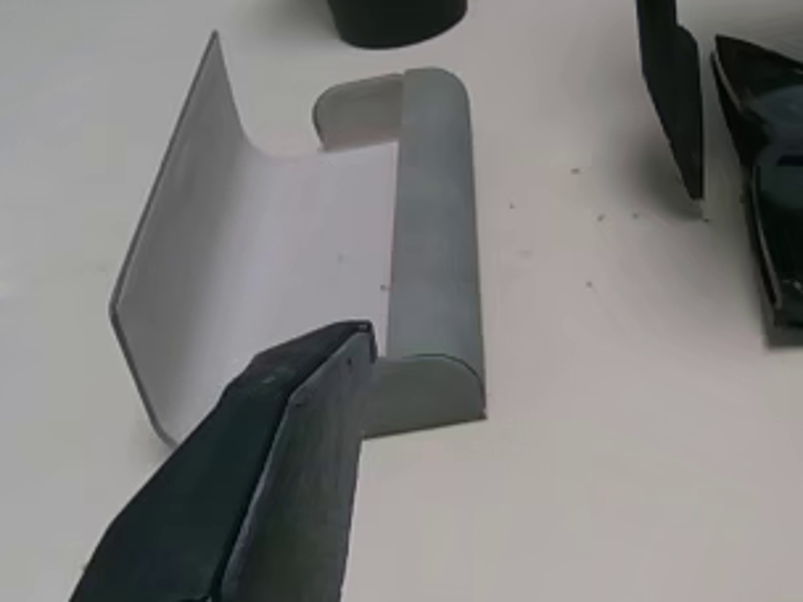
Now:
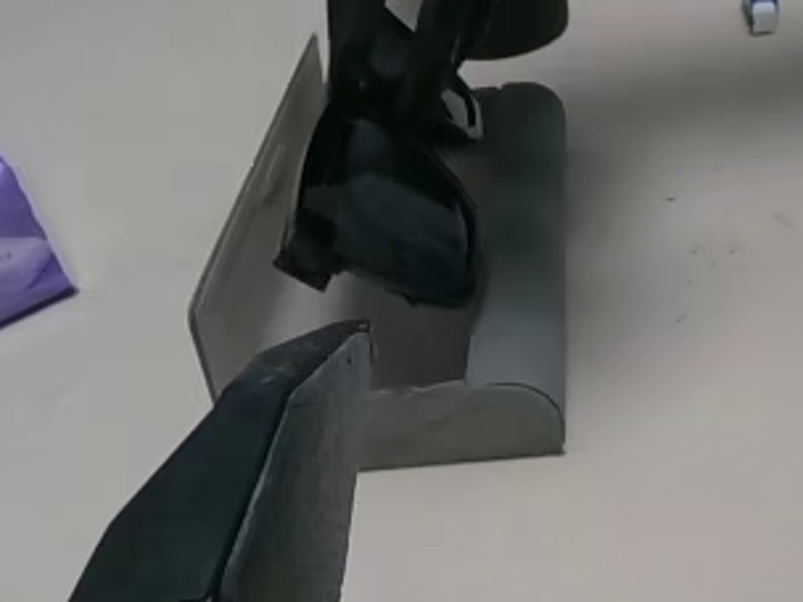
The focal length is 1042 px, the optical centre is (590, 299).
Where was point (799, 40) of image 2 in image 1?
[690, 12]
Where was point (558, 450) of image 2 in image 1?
[480, 418]
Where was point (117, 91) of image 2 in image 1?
[17, 101]
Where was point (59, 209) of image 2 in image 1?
out of view
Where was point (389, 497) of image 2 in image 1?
hidden
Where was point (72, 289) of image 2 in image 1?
out of view
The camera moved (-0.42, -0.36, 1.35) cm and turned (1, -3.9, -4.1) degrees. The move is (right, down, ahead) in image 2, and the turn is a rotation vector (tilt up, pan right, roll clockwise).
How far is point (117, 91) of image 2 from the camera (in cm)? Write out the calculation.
Match in image 1: (17, 101)
Lens distortion: small
Corrected for the turn = (17, 101) rotated by (-1, 3.9, 4.1) degrees = (122, 90)
Parallax in x = 122 - 117 = 5 px, too small to triangulate
Estimated depth: about 46.3 cm
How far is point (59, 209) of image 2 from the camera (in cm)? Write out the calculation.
Match in image 1: out of view, so can't triangulate
Estimated depth: about 38.4 cm
